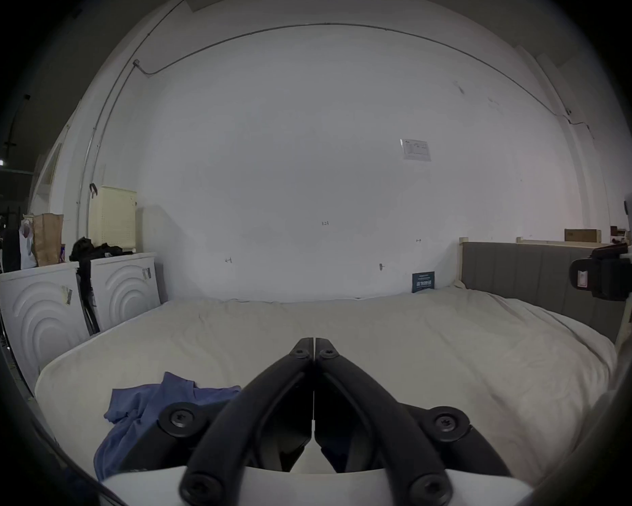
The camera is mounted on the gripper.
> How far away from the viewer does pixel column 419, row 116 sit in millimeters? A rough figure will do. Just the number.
1067
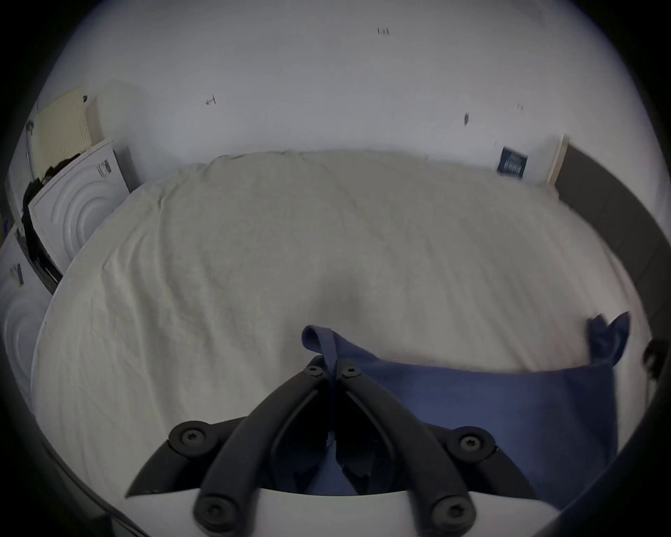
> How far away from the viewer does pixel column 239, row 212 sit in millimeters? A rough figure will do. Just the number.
308
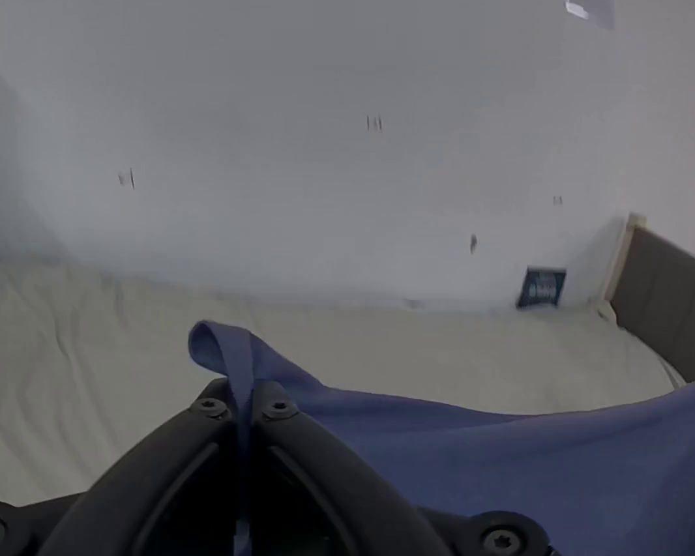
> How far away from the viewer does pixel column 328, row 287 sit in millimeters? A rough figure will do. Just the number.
1037
